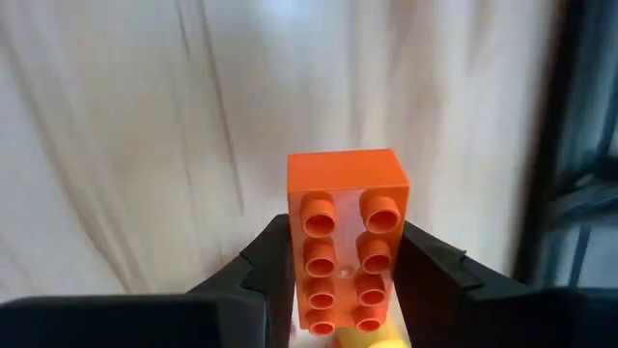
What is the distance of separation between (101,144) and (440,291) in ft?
0.446

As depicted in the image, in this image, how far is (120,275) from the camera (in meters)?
0.149

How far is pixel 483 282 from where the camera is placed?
61 mm

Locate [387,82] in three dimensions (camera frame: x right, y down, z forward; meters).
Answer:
(0.036, -0.045, 0.151)

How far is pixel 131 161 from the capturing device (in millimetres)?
134

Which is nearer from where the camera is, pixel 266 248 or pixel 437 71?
pixel 266 248

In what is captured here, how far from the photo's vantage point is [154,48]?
122 millimetres

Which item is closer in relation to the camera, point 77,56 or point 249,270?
point 249,270

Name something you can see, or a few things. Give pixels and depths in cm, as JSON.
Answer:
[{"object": "orange studded block", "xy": [349, 241], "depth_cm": 8.7}]

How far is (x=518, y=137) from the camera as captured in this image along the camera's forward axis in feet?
0.595

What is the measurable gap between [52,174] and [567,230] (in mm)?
265

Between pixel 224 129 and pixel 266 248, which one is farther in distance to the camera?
pixel 224 129

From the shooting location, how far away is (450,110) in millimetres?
165

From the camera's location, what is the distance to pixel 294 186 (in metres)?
0.080

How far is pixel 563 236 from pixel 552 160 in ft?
0.151

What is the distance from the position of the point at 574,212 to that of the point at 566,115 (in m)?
0.057

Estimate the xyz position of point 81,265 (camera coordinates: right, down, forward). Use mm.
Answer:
(-107, 41, 143)

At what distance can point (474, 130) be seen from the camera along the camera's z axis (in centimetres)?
17.2
